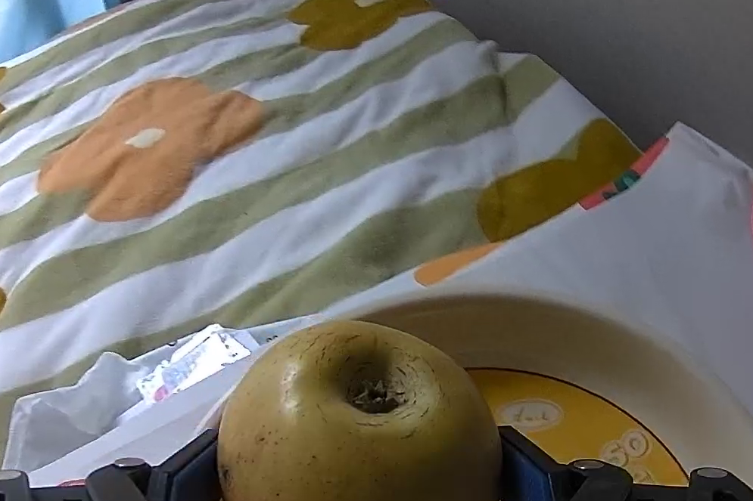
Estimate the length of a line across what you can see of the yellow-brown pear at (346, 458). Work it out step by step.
Physical size ≈ 6.8 cm
Edge pixels: (216, 458), (502, 458)
Apparent size = 502 - 216 = 286 px
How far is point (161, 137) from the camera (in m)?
0.632
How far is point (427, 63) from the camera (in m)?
0.647
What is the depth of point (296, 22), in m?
0.798
